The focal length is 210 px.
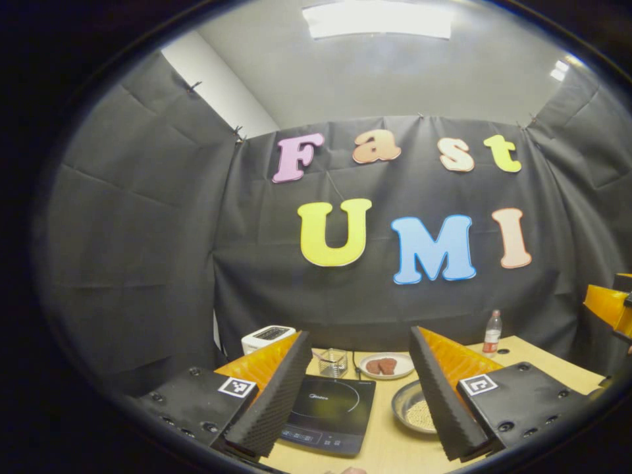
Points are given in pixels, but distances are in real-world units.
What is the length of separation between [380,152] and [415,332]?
1.106 meters

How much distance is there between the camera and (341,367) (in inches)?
22.11

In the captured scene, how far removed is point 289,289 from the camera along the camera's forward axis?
91.2cm

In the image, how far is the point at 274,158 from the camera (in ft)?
4.207

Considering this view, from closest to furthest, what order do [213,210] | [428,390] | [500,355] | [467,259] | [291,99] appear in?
[428,390]
[500,355]
[467,259]
[213,210]
[291,99]

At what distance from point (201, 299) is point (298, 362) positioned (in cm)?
104.7

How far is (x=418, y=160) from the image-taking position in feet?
3.018

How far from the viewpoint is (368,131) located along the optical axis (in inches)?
43.93

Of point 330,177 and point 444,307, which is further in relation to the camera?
point 330,177

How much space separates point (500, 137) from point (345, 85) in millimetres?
2396

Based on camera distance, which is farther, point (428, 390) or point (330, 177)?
point (330, 177)

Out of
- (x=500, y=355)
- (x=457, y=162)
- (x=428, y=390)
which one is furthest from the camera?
(x=457, y=162)

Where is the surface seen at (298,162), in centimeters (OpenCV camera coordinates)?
(-11.9, -50.3, 120.0)

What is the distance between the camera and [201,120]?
3.829 ft

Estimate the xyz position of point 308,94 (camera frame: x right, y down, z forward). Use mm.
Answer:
(-246, -2434, 2515)

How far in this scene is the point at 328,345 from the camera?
2.622ft

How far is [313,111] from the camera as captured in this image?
9.321 feet

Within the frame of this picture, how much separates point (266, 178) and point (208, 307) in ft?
2.915

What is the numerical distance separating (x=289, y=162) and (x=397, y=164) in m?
0.635

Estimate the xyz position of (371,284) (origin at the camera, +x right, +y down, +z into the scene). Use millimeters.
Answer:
(222, 219, 814)

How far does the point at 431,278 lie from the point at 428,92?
2.831 metres

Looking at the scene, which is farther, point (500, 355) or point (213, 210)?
point (213, 210)

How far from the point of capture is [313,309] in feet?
2.828
